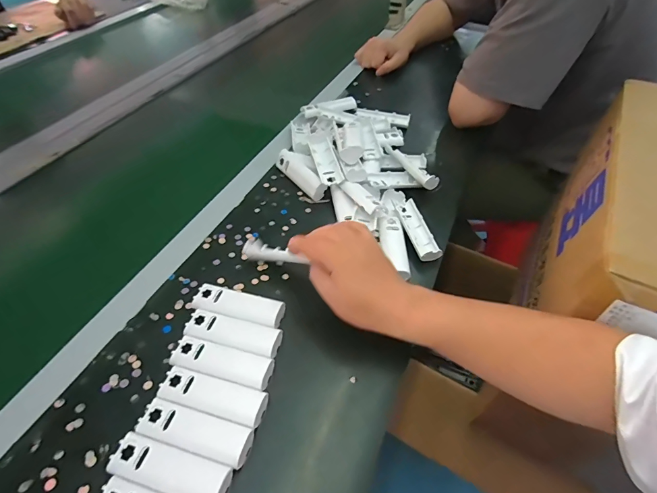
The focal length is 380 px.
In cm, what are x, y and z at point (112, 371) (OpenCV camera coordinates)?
(-22.2, 12.8, 38.6)

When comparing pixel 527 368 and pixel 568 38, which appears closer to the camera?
pixel 527 368

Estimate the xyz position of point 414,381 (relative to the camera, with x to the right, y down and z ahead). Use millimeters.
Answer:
(161, 251, 703)

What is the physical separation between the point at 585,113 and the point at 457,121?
10.03 inches

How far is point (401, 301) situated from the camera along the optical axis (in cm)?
36.7

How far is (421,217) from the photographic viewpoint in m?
0.538

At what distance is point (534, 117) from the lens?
0.787 m

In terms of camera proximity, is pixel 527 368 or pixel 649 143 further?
pixel 649 143

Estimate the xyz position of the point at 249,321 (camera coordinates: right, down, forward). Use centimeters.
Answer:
(-8.7, 8.2, 41.5)

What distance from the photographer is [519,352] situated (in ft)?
1.124

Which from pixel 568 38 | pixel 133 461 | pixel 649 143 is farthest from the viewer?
pixel 568 38

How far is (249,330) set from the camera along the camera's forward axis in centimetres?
40.7

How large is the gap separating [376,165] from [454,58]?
0.713 m

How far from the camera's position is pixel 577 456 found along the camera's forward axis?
0.585 metres

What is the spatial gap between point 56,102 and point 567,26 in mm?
1417

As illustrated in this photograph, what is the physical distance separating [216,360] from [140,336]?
0.099 m

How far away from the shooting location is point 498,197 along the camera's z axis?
94.0 cm

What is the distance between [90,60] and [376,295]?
53.58 inches

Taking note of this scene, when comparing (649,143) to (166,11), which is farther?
(166,11)

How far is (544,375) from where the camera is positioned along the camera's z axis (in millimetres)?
338

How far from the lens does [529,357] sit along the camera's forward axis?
33.9cm

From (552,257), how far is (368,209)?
28.0 centimetres

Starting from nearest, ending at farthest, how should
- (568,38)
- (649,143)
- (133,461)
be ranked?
(133,461) < (649,143) < (568,38)
